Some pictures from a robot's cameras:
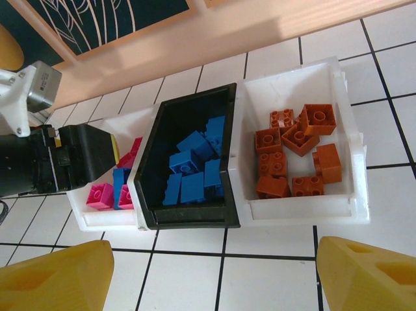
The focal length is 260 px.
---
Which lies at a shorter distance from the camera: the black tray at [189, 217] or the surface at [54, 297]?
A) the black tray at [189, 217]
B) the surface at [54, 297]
B) the surface at [54, 297]
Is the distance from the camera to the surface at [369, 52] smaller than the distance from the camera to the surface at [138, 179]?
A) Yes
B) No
B) No
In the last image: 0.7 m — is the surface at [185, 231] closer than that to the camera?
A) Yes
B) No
A) Yes
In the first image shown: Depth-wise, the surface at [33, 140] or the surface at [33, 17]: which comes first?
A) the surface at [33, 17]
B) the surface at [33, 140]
B) the surface at [33, 140]
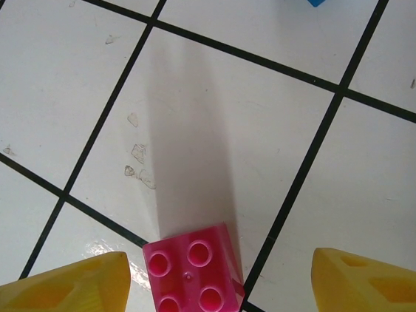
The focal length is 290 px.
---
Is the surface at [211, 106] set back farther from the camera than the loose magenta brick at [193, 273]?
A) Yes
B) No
A) Yes
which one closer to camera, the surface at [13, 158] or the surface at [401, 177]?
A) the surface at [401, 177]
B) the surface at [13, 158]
A) the surface at [401, 177]
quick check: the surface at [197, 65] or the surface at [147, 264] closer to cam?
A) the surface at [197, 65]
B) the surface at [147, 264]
B) the surface at [147, 264]
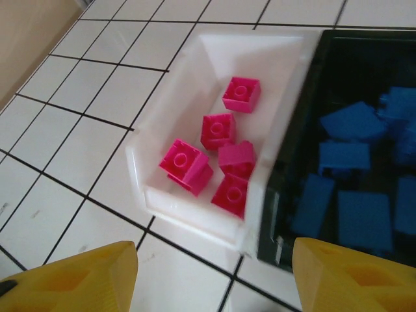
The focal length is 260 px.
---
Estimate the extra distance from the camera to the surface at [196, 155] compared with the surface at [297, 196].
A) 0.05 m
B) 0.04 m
B) 0.04 m
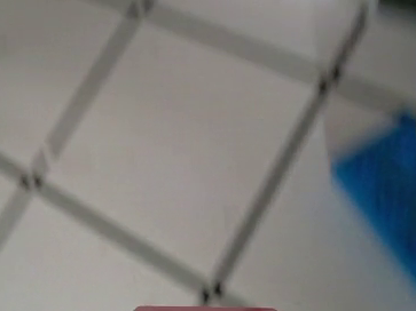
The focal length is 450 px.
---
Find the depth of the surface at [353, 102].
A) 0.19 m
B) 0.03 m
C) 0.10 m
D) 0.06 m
A) 0.19 m
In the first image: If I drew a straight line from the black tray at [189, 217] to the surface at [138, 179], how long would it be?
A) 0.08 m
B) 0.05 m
A) 0.08 m
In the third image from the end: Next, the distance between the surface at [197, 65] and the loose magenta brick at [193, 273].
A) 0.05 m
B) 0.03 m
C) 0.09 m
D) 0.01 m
C) 0.09 m
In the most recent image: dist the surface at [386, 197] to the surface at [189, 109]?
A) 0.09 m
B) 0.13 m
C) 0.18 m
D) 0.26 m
A) 0.09 m
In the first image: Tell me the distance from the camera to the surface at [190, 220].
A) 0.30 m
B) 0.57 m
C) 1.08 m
A) 0.30 m
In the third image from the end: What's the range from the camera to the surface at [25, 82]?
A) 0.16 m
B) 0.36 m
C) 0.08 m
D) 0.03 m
A) 0.16 m
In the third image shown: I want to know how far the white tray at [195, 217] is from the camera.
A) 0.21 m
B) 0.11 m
A) 0.21 m
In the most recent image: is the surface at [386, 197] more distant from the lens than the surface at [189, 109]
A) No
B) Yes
A) No
